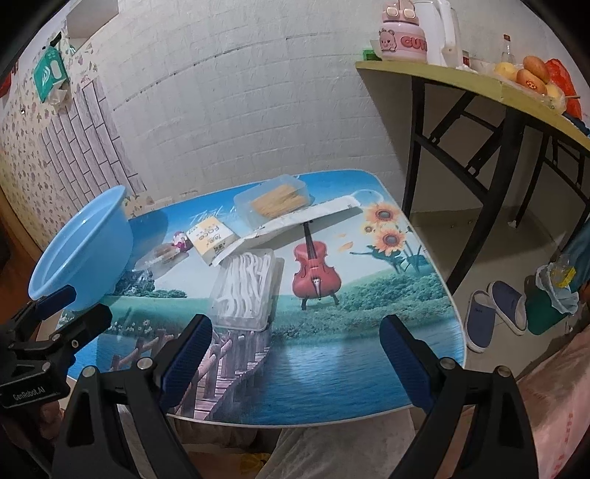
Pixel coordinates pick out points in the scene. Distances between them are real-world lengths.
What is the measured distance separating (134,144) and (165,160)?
16.3cm

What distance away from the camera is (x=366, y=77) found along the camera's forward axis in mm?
537

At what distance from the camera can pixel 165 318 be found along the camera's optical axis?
0.21 meters

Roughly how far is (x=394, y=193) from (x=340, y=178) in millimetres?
643

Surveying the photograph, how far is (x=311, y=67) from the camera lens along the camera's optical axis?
20.54 inches

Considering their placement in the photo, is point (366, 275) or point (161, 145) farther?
point (161, 145)

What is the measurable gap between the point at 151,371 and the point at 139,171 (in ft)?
3.23

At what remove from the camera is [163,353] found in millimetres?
73

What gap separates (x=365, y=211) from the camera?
0.916ft

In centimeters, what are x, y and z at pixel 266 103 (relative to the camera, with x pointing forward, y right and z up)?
(61.2, -9.6, 48.4)

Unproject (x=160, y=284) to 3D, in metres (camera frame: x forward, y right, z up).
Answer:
(0.244, -0.170, -0.040)

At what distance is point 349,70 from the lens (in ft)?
1.72

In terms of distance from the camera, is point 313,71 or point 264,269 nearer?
point 264,269

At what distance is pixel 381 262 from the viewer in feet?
0.71

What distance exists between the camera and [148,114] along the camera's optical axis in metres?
0.57

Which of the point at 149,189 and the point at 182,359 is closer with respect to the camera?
the point at 182,359

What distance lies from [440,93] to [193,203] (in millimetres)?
773

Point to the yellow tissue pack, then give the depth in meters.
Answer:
(210, 238), 0.253 meters
